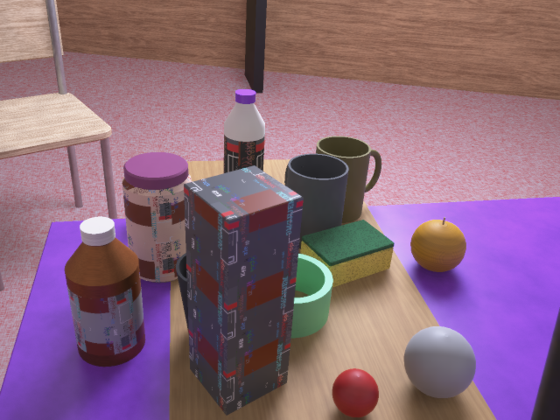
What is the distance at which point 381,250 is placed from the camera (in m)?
0.687

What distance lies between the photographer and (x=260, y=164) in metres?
0.844

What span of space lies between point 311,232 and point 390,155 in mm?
2145

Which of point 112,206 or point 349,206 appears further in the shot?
point 112,206

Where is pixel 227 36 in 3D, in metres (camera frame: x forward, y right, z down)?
(3.896, -0.375, -1.232)

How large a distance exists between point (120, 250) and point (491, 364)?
1.300 feet

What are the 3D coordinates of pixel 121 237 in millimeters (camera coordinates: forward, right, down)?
(745, -215, 37)

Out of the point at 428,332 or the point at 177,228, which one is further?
the point at 177,228

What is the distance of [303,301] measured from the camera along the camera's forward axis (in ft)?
1.881

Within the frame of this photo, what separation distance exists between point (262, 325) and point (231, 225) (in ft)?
0.381

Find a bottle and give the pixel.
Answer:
[105, 296]

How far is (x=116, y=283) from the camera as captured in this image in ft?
1.644

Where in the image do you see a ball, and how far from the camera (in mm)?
(355,393), 485 mm

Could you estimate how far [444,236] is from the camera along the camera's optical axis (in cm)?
68.1

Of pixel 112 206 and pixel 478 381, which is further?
pixel 112 206

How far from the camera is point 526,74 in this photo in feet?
12.222

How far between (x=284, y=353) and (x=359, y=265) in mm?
201

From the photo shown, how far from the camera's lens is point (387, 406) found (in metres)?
0.521

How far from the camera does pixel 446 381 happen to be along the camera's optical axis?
49.7 centimetres
